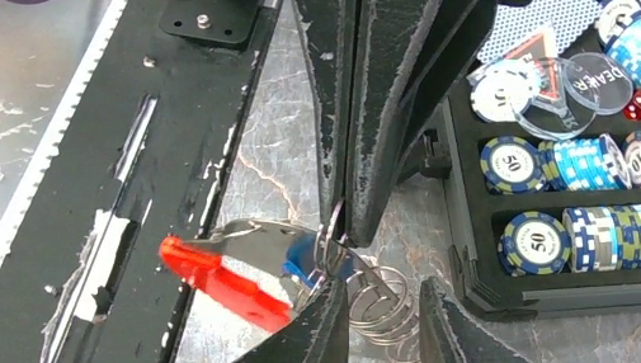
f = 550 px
Quick one: the spot at pixel (x=337, y=211) or the spot at pixel (x=469, y=263), which is farther out from the camera? The spot at pixel (x=469, y=263).
Quick one: the spot at pixel (x=86, y=293) or the spot at pixel (x=237, y=232), which is farther out from the camera? The spot at pixel (x=86, y=293).
Quick one: the spot at pixel (x=79, y=17) or the spot at pixel (x=28, y=231), which is farther out from the camera? The spot at pixel (x=79, y=17).
Is distance camera to the spot at pixel (x=306, y=137) smaller than 0.2 metres? No.
So how far is the spot at pixel (x=86, y=293) from the spot at pixel (x=28, y=231)? 0.060 metres.
